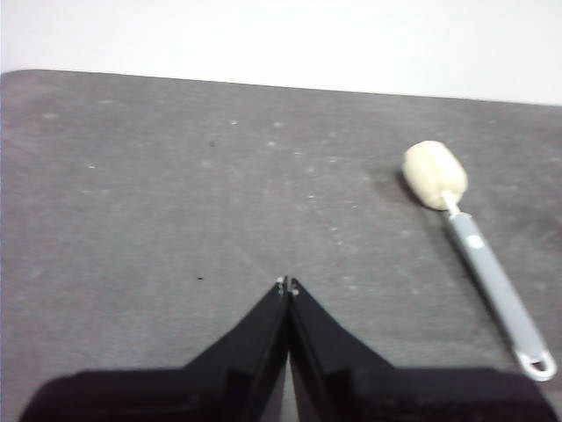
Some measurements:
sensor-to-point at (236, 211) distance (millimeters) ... 380
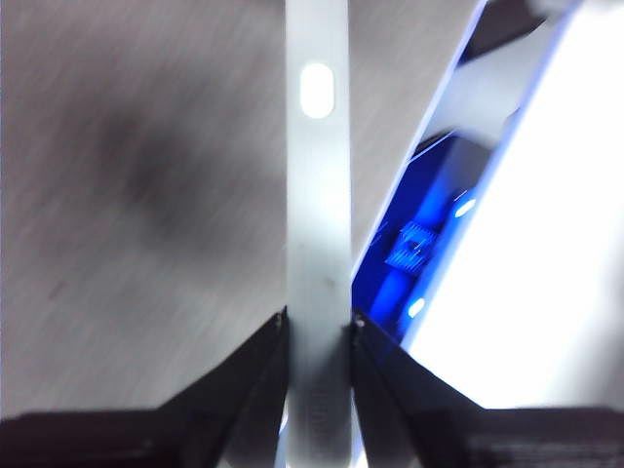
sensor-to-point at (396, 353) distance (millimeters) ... 100
